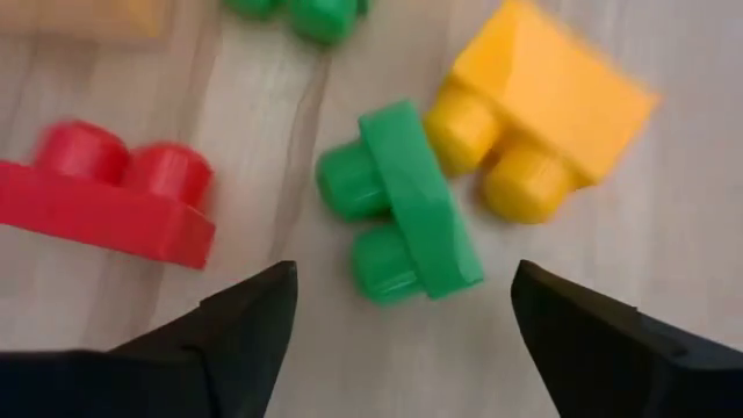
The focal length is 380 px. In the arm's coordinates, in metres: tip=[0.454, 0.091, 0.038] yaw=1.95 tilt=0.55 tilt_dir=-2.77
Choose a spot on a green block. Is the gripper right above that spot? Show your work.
Green block: pixel (401, 218)
Going straight down, the gripper lands at: (405, 275)
Error right in the picture ≈ -0.002 m
Error up in the picture ≈ 0.018 m
Picture right, in the arm's axes = (cos(yaw), sin(yaw)) = (cos(1.95), sin(1.95)) = (-0.370, 0.929)
Picture up, in the arm's axes = (-sin(yaw), cos(yaw)) = (-0.929, -0.370)
Move = error right × picture right + error up × picture up = -0.002 × (-0.370, 0.929) + 0.018 × (-0.929, -0.370) = (-0.016, -0.009) m
Target = tip + move = (0.454, 0.091) + (-0.016, -0.009) = (0.438, 0.082) m
Distance to move = √((-0.016)² + (-0.009)²) = 0.018 m
Lined up (within 0.02 m)? 0.018 < 0.02, so yes
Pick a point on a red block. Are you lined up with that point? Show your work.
Red block: pixel (110, 197)
Going straight down, the gripper lands at: (405, 275)
Error right in the picture ≈ -0.089 m
Error up in the picture ≈ 0.023 m
Picture right, in the arm's axes = (cos(yaw), sin(yaw)) = (cos(1.95), sin(1.95)) = (-0.370, 0.929)
Picture up, in the arm's axes = (-sin(yaw), cos(yaw)) = (-0.929, -0.370)
Move = error right × picture right + error up × picture up = -0.089 × (-0.370, 0.929) + 0.023 × (-0.929, -0.370) = (0.012, -0.091) m
Target = tip + move = (0.454, 0.091) + (0.012, -0.091) = (0.466, 0.000) m
Distance to move = √(0.012² + (-0.091)²) = 0.092 m
Lined up (within 0.02 m)? 0.092 ≥ 0.02, so no
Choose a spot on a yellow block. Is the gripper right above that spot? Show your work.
Yellow block: pixel (540, 105)
Going straight down, the gripper lands at: (405, 275)
Error right in the picture ≈ 0.044 m
Error up in the picture ≈ 0.054 m
Picture right, in the arm's axes = (cos(yaw), sin(yaw)) = (cos(1.95), sin(1.95)) = (-0.370, 0.929)
Picture up, in the arm's axes = (-sin(yaw), cos(yaw)) = (-0.929, -0.370)
Move = error right × picture right + error up × picture up = 0.044 × (-0.370, 0.929) + 0.054 × (-0.929, -0.370) = (-0.066, 0.021) m
Target = tip + move = (0.454, 0.091) + (-0.066, 0.021) = (0.388, 0.112) m
Distance to move = √((-0.066)² + 0.021²) = 0.069 m
Lined up (within 0.02 m)? 0.069 ≥ 0.02, so no
